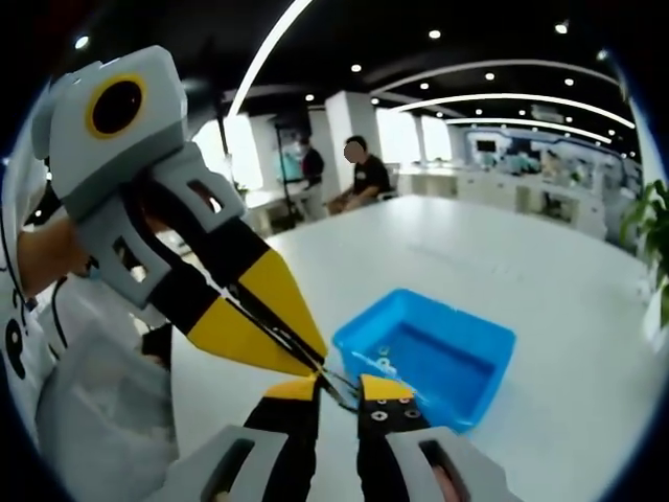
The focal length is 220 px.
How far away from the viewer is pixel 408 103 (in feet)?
12.098

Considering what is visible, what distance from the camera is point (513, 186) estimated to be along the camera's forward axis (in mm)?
1706

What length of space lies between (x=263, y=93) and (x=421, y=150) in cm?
362.5

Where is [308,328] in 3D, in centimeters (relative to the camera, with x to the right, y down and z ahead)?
(-1.1, 2.4, 8.3)

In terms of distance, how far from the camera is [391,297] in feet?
0.898

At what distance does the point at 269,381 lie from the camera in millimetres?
240

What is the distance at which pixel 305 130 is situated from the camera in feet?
4.980

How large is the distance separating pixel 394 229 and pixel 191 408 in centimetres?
66.4

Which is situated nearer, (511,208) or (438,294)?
(438,294)

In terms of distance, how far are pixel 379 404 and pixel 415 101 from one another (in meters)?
5.356

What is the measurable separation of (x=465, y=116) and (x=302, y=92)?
13.841 feet

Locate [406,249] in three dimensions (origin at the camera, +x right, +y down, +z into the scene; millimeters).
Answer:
(167, -45, 520)

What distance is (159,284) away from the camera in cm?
6.2

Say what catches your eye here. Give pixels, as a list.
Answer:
- tweezers (332, 386)

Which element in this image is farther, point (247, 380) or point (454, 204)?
point (454, 204)

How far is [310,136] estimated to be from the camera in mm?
1544

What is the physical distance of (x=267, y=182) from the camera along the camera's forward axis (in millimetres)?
3410

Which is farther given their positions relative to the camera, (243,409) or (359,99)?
(359,99)
